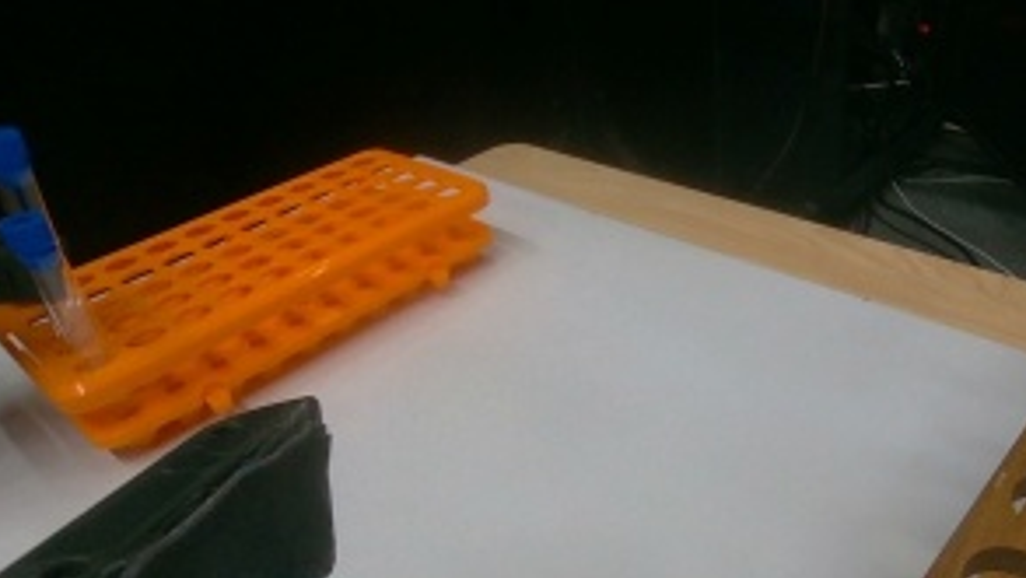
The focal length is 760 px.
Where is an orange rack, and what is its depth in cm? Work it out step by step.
Position in the image: (232, 292)
Edge pixels: (43, 389), (485, 192)
Span in pixels = √((485 - 43)² + (389 - 192)²) = 484 px
Actual span ≈ 23.6 cm
Depth = focal length · actual span / span in pixels = 760 · 23.6 / 484 = 37.1 cm
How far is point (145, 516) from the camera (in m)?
0.062
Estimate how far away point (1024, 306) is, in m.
0.422
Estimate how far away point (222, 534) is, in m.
0.066
